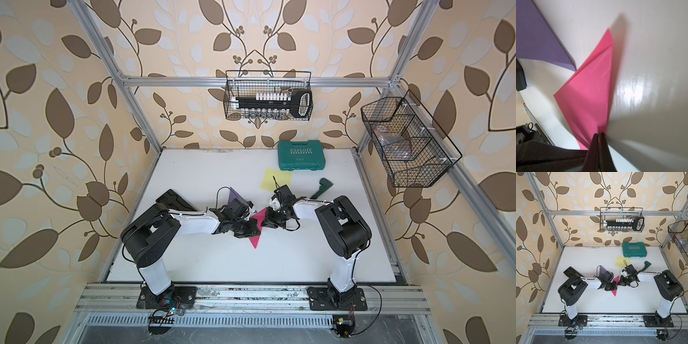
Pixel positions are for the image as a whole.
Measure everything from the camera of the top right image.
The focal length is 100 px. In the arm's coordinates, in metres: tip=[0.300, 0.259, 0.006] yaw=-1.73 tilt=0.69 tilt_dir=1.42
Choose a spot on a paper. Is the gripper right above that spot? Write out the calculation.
Paper: at (589, 92)
Where the gripper would land: (600, 136)
Offset right in the picture ≈ -0.011 m
Offset up in the picture ≈ 0.046 m
Picture right, in the arm's axes = (cos(yaw), sin(yaw)) = (cos(-1.73), sin(-1.73)) = (-0.159, -0.987)
Picture up, in the arm's axes = (-sin(yaw), cos(yaw)) = (0.987, -0.159)
Move = offset right × picture right + offset up × picture up = -0.011 × (-0.159, -0.987) + 0.046 × (0.987, -0.159) = (0.047, 0.004) m
Target = tip + move = (0.300, 0.259) + (0.047, 0.004) = (0.347, 0.263) m
Distance to move = √(0.047² + 0.004²) = 0.047 m
Lined up (within 0.02 m)? 0.047 ≥ 0.02, so no
